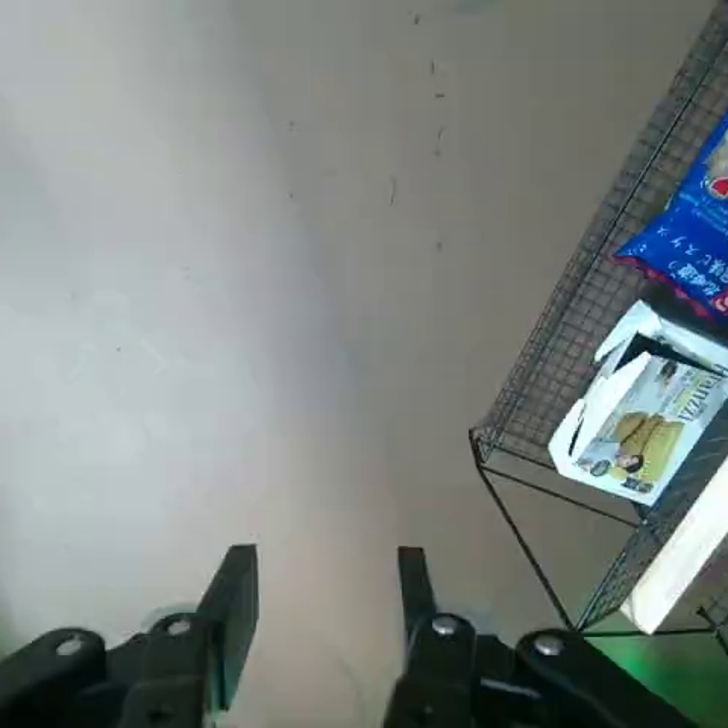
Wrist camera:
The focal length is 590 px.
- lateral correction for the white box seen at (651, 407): Right
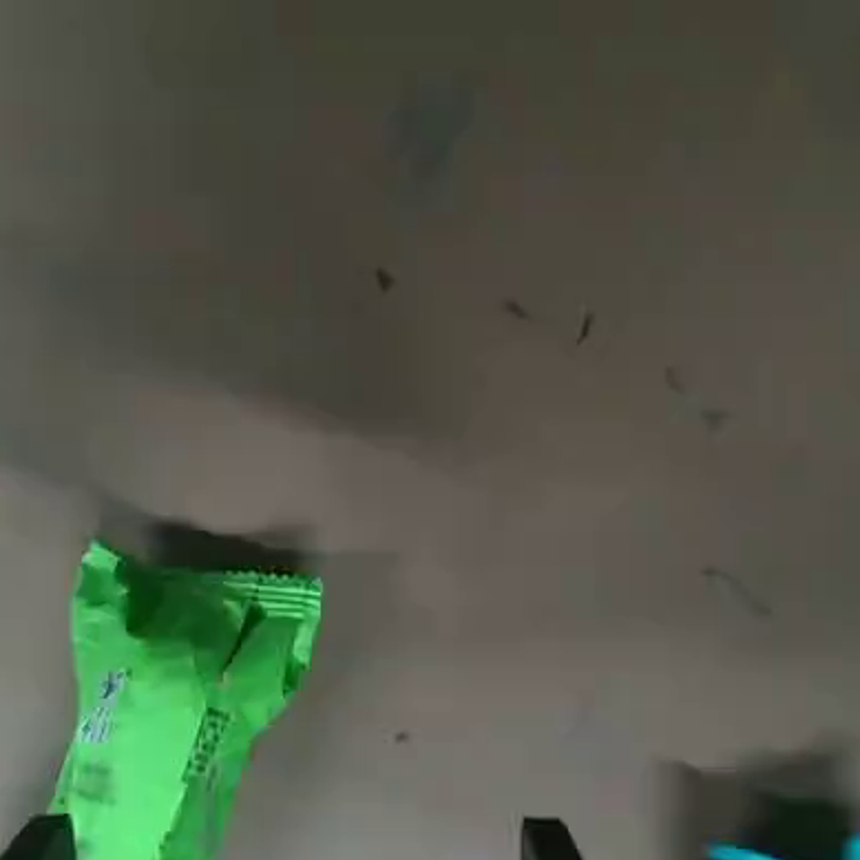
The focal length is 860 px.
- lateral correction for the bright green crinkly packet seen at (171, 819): Left
